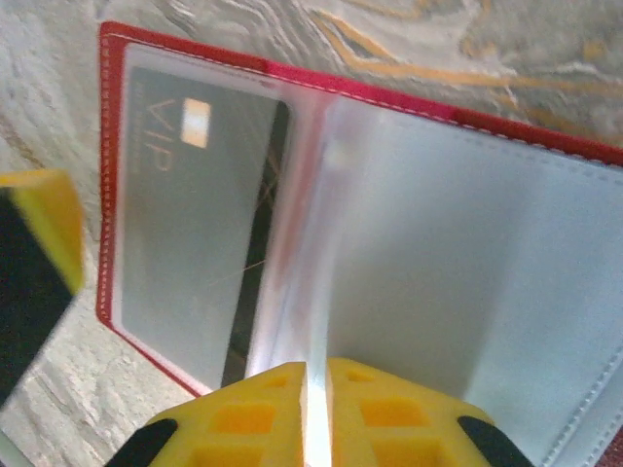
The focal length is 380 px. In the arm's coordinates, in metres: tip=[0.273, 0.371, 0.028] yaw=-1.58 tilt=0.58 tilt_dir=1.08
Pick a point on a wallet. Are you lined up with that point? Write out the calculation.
Wallet: at (297, 214)
Going straight down, the gripper lands at: (334, 360)
Offset right in the picture ≈ -0.009 m
Offset up in the picture ≈ 0.039 m
Picture right, in the arm's axes = (cos(yaw), sin(yaw)) = (cos(-1.58), sin(-1.58)) = (-0.009, -1.000)
Picture up, in the arm's axes = (-sin(yaw), cos(yaw)) = (1.000, -0.009)
Move = offset right × picture right + offset up × picture up = -0.009 × (-0.009, -1.000) + 0.039 × (1.000, -0.009) = (0.039, 0.009) m
New position = tip + move = (0.273, 0.371) + (0.039, 0.009) = (0.312, 0.380) m
Length of the move = √(0.039² + 0.009²) = 0.040 m
Lined up (within 0.02 m)? 0.040 ≥ 0.02, so no
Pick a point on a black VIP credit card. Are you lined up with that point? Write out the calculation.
Black VIP credit card: at (204, 143)
Going straight down, the gripper lands at: (334, 360)
Offset right in the picture ≈ -0.038 m
Offset up in the picture ≈ 0.058 m
Picture right, in the arm's axes = (cos(yaw), sin(yaw)) = (cos(-1.58), sin(-1.58)) = (-0.009, -1.000)
Picture up, in the arm's axes = (-sin(yaw), cos(yaw)) = (1.000, -0.009)
Move = offset right × picture right + offset up × picture up = -0.038 × (-0.009, -1.000) + 0.058 × (1.000, -0.009) = (0.058, 0.037) m
New position = tip + move = (0.273, 0.371) + (0.058, 0.037) = (0.331, 0.408) m
Length of the move = √(0.058² + 0.037²) = 0.069 m
Lined up (within 0.02 m)? 0.069 ≥ 0.02, so no
